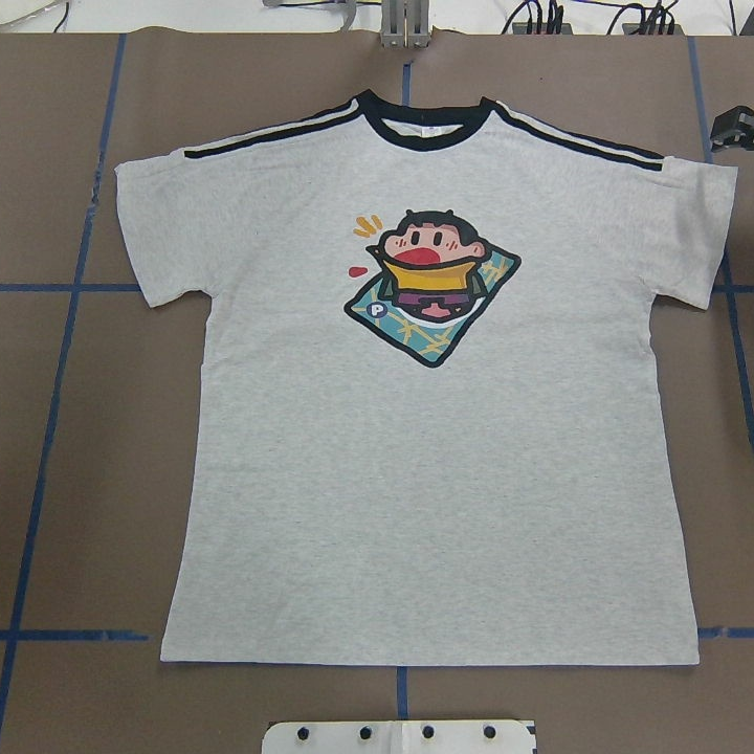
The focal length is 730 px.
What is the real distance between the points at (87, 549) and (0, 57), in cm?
71.3
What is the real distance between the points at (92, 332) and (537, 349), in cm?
52.9
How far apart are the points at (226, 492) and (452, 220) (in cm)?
43.3
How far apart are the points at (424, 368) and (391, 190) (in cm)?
25.0
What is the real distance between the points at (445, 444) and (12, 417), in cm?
49.2
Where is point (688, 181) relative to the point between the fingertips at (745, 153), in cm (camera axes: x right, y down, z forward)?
-6.0, 2.7, 3.1
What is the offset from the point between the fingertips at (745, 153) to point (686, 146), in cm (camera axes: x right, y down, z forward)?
-5.3, -2.8, 5.9
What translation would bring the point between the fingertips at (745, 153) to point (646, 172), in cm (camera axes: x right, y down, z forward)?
-11.4, 1.5, 3.3
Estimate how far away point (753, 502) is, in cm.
81.5
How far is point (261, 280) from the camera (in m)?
0.899
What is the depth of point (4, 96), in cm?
99.0
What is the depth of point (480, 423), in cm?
83.5
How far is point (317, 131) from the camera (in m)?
0.975
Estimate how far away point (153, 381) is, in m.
0.855
